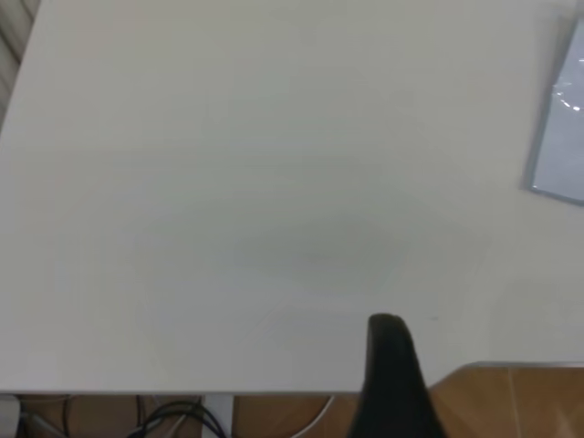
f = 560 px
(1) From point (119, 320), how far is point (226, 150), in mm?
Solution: 179
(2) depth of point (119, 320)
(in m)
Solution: 0.449
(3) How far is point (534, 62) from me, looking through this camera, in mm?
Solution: 560
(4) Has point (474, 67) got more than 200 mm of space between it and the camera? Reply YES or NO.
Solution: YES
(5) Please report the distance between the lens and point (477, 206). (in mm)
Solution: 493
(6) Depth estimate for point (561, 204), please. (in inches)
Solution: 19.4
